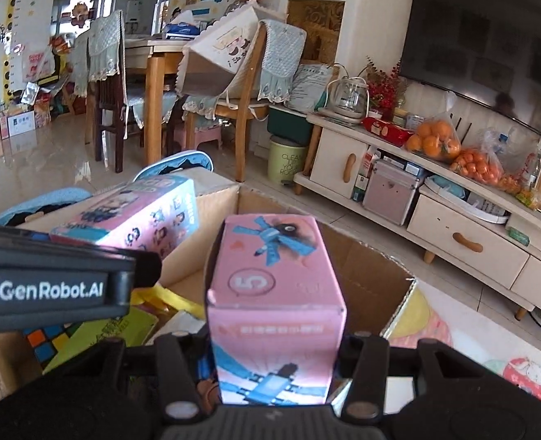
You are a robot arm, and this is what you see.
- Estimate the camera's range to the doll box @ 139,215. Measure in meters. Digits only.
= 0.17
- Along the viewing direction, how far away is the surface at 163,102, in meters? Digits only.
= 1.40
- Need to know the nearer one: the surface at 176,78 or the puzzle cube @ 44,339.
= puzzle cube @ 44,339
